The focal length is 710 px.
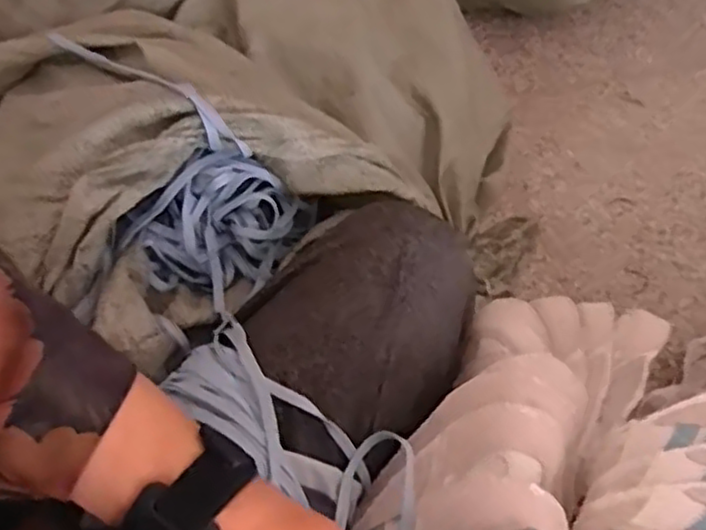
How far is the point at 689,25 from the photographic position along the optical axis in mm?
1223

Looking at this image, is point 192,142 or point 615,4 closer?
point 192,142

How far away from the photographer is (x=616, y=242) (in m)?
1.013

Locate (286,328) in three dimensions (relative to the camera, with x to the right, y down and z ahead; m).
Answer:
(-0.046, 0.043, 0.484)

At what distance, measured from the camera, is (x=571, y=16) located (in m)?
1.199

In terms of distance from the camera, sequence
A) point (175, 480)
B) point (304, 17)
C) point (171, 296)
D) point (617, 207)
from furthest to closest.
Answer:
point (617, 207) → point (304, 17) → point (171, 296) → point (175, 480)

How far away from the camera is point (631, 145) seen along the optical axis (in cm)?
109.0

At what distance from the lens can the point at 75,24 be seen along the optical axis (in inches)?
28.95

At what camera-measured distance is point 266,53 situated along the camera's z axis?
2.507 feet

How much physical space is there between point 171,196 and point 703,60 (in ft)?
3.362

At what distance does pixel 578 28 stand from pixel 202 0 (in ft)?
2.259

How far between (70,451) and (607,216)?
0.912 m

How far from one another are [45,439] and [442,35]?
68.2 centimetres

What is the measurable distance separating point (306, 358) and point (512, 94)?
76.9 cm

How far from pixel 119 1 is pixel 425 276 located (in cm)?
48.2

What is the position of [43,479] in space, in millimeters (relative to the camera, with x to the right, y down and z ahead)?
(-122, 84, 278)

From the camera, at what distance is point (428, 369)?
1.719 feet

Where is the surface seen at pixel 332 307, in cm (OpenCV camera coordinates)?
(-1.4, 2.9, 48.8)

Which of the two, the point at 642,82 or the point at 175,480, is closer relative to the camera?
the point at 175,480

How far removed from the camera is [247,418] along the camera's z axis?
449mm

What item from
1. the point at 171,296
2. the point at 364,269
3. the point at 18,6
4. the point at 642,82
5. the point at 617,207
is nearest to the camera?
the point at 364,269

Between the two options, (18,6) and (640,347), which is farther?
(18,6)

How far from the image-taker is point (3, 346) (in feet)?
0.895
